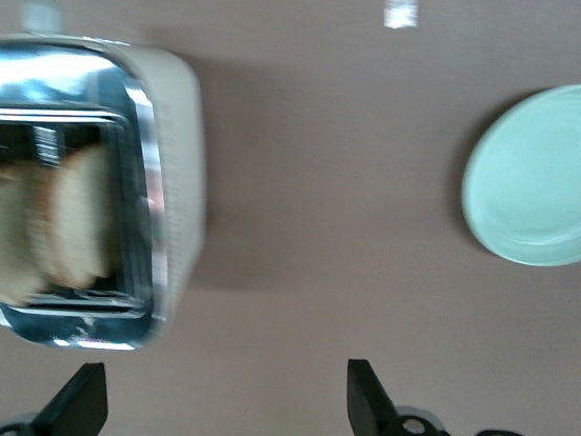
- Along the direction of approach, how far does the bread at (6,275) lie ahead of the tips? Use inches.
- 5.0 in
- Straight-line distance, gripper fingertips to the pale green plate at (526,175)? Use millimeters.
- 430 mm
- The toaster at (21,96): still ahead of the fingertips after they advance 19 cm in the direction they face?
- No
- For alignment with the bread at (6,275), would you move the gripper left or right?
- Left
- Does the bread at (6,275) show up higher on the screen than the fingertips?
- Yes
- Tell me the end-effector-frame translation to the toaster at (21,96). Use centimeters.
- 14.8 cm to the left, 13.3 cm up and 12.1 cm forward
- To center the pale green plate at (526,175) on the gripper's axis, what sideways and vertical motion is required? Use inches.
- 12.1 in to the right and 3.2 in up
